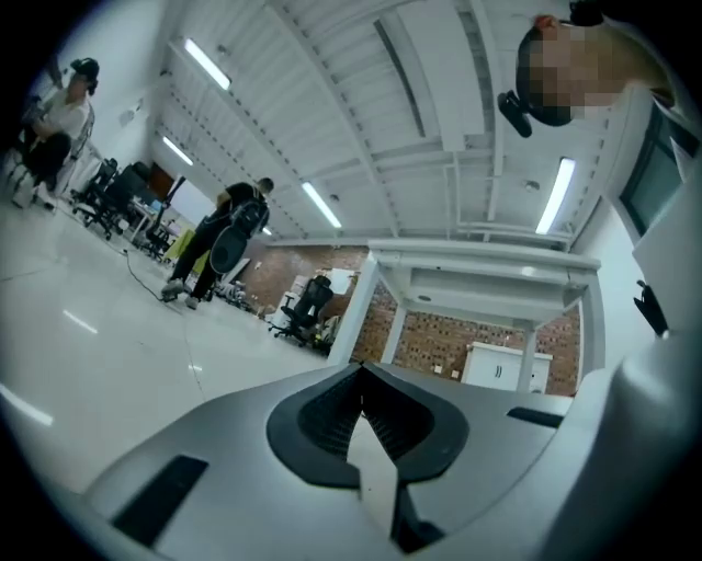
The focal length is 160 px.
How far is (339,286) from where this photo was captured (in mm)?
2968

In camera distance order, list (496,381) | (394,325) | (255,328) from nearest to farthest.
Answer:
(394,325) < (496,381) < (255,328)

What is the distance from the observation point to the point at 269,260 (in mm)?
5569

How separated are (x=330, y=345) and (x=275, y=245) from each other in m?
4.987

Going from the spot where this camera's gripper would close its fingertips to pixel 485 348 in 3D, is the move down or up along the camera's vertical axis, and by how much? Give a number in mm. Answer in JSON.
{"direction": "down", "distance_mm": 728}

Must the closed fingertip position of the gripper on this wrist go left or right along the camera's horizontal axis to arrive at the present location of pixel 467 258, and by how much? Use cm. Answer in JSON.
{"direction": "right", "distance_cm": 32.5}

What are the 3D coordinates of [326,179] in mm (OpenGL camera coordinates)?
(-644, 2030, -2969)

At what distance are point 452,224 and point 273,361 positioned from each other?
11.049 ft

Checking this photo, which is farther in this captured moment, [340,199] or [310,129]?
[340,199]

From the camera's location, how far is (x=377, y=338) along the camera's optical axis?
2.660 m

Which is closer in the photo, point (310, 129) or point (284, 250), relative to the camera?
point (310, 129)

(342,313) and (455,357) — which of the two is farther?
(342,313)

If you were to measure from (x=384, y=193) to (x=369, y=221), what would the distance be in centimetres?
100.3

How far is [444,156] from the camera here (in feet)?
6.001

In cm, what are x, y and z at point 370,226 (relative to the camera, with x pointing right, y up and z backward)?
(27.6, 131.1, -385.1)

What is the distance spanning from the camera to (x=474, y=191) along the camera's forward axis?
207.9cm

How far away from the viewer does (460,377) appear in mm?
1868

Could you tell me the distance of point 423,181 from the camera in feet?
7.660

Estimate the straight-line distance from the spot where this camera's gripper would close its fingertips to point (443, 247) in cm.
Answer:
47.5

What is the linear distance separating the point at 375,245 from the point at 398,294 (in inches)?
15.38

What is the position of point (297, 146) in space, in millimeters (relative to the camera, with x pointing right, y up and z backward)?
(-1095, 2429, -2404)

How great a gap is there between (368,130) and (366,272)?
248.0cm

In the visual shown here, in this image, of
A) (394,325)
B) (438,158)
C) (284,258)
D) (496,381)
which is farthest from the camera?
(284,258)

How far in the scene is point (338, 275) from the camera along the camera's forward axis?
122.29 inches

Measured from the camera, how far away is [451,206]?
2478 millimetres

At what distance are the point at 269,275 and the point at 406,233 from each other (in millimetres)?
4376

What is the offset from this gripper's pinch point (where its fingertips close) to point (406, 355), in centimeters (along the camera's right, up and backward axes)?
(71.3, -108.1, -222.9)
